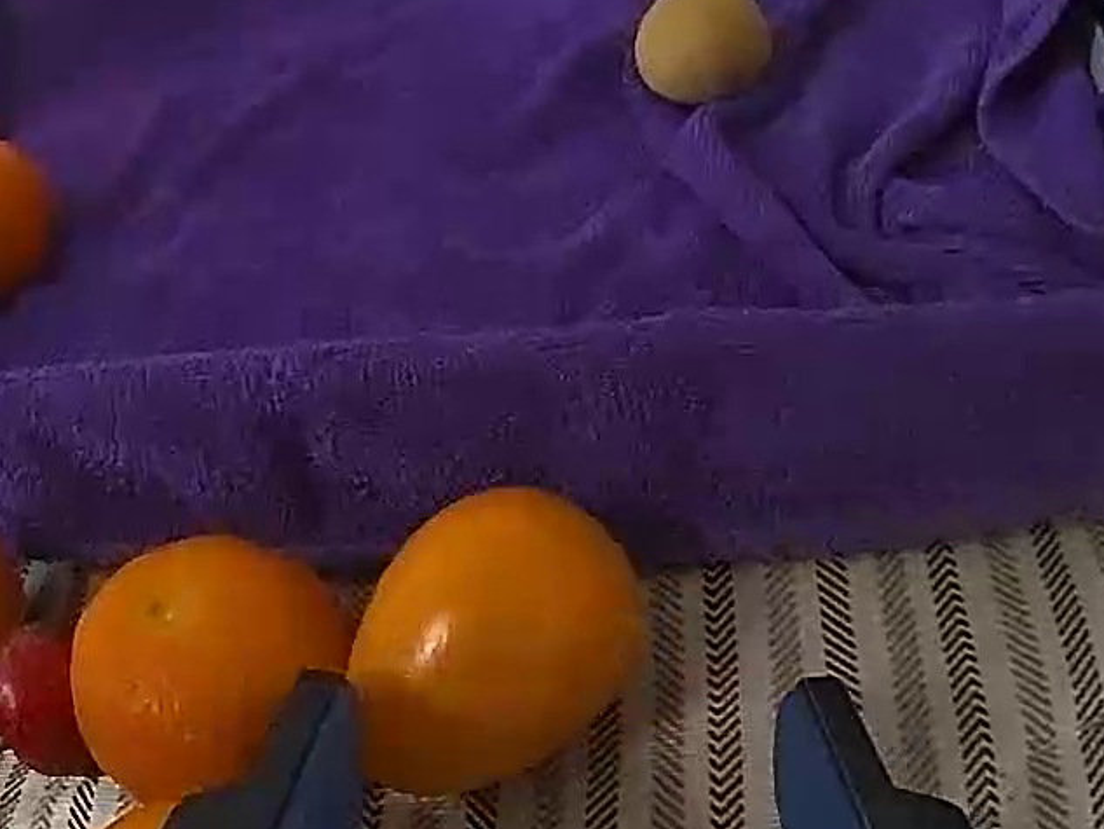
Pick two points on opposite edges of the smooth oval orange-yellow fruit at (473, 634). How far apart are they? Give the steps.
Real size: about 3.1 cm
Edge pixels: (402, 547), (564, 745)
Size in the image = sqrt((564 - 402)^2 + (745 - 547)^2) = 256 px
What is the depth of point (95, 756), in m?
0.132
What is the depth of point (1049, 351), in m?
0.120
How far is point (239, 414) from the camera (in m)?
0.145
